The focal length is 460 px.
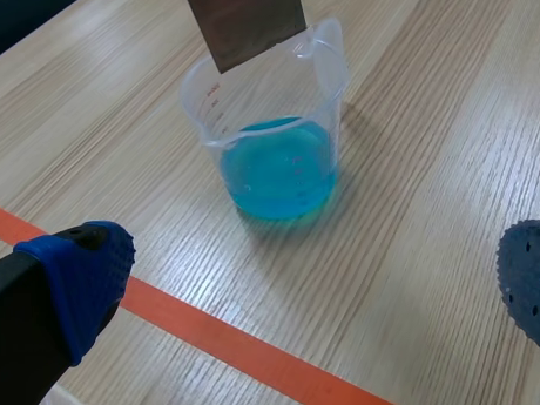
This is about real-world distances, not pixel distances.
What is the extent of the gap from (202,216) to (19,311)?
0.235m

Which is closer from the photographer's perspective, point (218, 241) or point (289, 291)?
point (289, 291)

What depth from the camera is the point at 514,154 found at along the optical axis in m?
0.301

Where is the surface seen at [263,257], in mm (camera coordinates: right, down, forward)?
(-4, 34, 283)

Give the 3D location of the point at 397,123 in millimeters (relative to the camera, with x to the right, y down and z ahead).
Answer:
(93, -58, 338)

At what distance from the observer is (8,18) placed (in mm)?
582

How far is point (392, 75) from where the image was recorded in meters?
0.376

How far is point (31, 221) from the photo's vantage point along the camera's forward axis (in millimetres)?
341

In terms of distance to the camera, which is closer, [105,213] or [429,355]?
[429,355]

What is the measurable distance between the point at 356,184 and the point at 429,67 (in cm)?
13.8

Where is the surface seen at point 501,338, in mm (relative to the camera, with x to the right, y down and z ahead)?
(117, 69, 226)

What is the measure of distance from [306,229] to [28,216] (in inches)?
8.25

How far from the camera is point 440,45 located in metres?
0.392

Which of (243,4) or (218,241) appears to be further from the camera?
(218,241)

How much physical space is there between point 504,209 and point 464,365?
105 millimetres

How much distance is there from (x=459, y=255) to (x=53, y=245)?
0.230 metres

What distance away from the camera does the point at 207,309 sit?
267 mm

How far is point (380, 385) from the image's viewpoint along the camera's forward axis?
222mm

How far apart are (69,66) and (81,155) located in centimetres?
14.8

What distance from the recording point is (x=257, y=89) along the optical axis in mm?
309

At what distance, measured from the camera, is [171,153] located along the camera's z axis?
362 mm

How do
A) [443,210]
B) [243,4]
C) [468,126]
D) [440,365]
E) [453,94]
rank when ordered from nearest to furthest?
[243,4] < [440,365] < [443,210] < [468,126] < [453,94]

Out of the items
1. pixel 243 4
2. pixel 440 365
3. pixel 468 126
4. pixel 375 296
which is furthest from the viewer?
pixel 468 126
